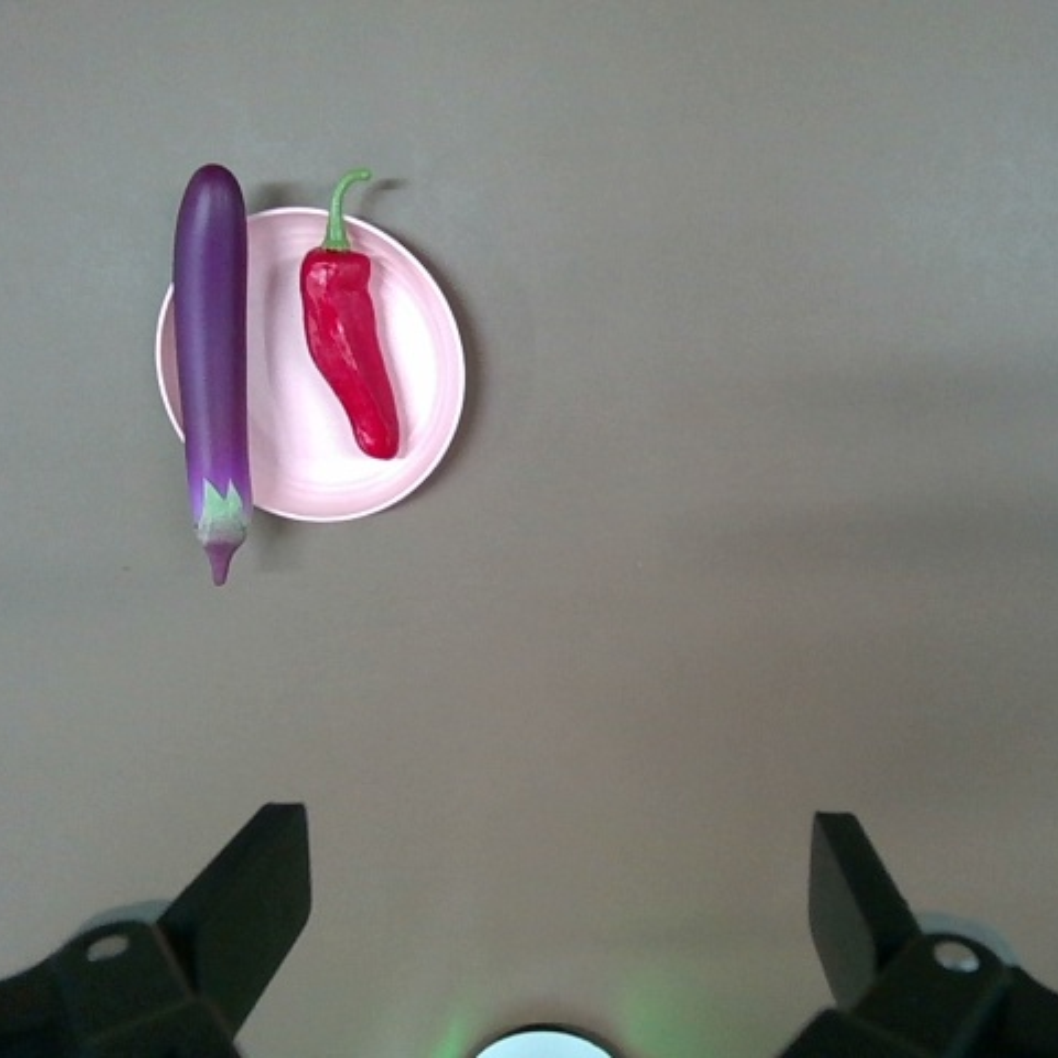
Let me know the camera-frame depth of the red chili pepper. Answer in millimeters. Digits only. 521
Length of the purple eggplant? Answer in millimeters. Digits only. 252
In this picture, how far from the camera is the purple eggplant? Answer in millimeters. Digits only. 485
